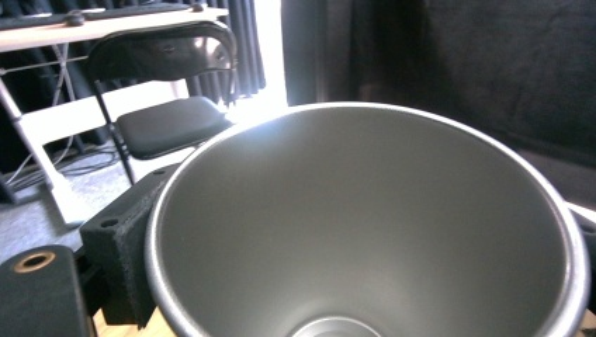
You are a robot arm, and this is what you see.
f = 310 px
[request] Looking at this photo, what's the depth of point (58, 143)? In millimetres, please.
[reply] 1701 mm
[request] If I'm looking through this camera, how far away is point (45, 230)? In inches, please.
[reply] 51.4 in
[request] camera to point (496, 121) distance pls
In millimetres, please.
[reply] 1112 mm
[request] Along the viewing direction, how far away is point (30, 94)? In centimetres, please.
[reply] 145.9 cm
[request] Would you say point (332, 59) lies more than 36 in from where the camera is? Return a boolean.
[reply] True
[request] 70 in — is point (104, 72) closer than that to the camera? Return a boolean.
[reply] True
